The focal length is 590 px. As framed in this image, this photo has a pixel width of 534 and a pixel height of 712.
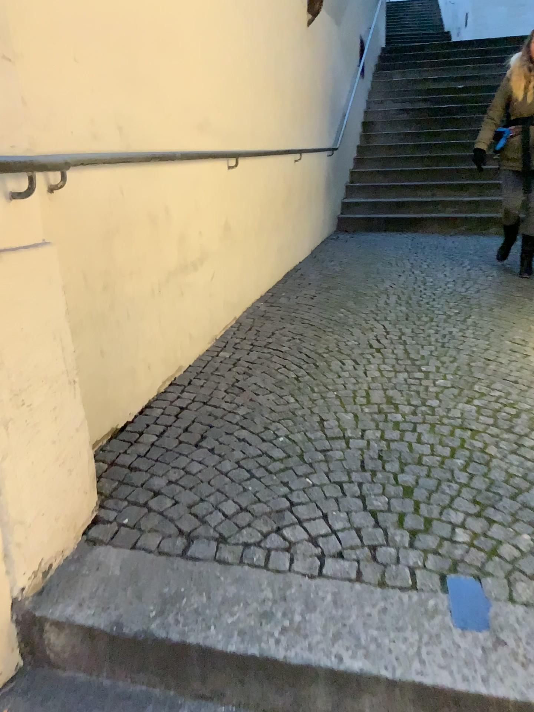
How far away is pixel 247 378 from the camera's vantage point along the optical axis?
244cm

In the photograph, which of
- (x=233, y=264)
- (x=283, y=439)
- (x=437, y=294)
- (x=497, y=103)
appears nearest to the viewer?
(x=283, y=439)

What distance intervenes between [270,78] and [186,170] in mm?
1544

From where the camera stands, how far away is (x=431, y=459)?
5.98ft

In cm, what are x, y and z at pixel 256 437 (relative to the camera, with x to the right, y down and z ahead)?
(-3, 29, 197)

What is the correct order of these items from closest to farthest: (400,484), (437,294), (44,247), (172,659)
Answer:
(172,659) < (44,247) < (400,484) < (437,294)

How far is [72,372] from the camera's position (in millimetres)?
1466

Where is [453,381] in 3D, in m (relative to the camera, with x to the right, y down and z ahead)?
(0.76, 0.13, 2.41)

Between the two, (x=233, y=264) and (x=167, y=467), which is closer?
(x=167, y=467)

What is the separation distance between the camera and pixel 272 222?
4.04 metres

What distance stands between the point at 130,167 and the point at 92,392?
0.79 metres

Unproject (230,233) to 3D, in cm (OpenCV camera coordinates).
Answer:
(-19, -61, 314)

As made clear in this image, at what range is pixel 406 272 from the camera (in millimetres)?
4367

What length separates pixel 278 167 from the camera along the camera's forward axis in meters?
4.16

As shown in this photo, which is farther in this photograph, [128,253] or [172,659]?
[128,253]

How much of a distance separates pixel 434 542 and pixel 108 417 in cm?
107

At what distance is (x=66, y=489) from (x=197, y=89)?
183 cm

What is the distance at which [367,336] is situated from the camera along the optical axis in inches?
117

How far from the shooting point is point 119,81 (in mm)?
1896

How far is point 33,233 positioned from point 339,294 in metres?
2.62

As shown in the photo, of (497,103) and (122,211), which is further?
(497,103)

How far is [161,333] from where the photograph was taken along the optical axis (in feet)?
7.49

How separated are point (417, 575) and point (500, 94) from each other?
3.84 m
